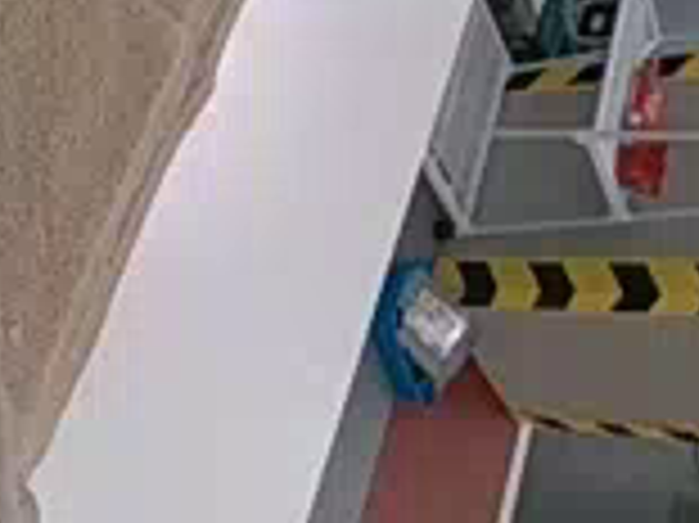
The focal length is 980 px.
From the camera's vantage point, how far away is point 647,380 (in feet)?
8.58

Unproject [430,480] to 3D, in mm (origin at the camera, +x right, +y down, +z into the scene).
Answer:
(208, 578, 2593)

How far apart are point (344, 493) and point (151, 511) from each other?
184.8cm

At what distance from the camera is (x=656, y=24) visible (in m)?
2.45

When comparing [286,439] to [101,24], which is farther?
[286,439]

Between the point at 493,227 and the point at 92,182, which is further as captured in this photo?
the point at 493,227

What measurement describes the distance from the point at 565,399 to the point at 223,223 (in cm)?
253.9

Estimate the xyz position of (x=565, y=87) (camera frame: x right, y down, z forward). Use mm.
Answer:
(561, -455, 2675)

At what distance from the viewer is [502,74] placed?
270.5 cm

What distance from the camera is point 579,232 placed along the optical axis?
237.8cm

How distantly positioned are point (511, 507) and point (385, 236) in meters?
2.75

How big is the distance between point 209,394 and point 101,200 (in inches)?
4.57

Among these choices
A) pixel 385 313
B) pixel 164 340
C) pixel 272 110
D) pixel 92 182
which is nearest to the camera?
pixel 92 182

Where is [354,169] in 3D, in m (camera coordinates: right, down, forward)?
(0.001, -0.048, 0.520)

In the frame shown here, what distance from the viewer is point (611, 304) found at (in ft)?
7.57

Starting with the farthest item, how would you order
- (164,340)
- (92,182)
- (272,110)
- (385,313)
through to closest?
(385,313) > (272,110) > (164,340) > (92,182)

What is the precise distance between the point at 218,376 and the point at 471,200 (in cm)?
216.5

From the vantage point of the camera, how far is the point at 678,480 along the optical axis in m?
5.43

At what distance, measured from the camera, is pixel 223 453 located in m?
0.42

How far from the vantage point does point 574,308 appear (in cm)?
235.6

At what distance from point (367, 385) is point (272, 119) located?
1.83m

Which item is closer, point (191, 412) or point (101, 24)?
point (101, 24)

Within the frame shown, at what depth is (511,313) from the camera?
2551 millimetres
